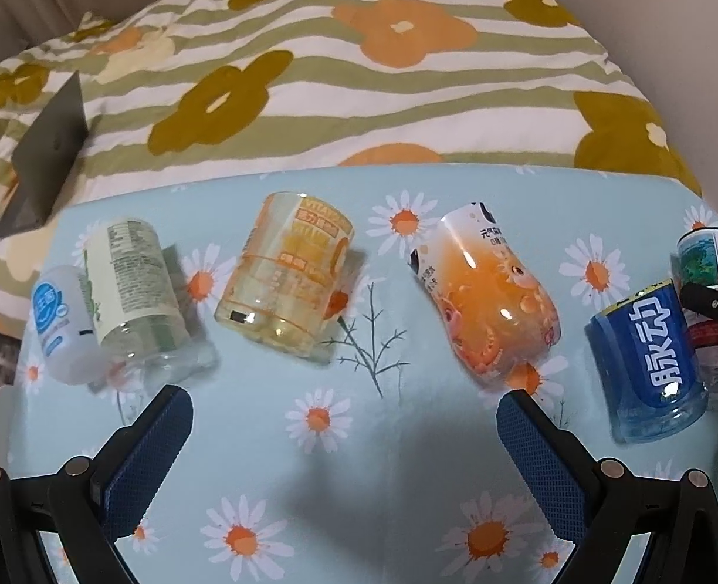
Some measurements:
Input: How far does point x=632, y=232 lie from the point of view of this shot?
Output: 22.7 centimetres.
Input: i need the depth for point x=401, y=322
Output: 22.2 centimetres.
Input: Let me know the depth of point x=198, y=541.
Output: 18.2 centimetres.
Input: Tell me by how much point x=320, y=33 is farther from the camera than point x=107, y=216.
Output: 27.1 centimetres.
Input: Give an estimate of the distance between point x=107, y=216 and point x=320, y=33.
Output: 52.3 centimetres.
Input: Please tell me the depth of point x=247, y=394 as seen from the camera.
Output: 21.5 centimetres.
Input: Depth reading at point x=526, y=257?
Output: 22.9 centimetres.
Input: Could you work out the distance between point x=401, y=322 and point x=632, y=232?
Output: 20.5 centimetres.
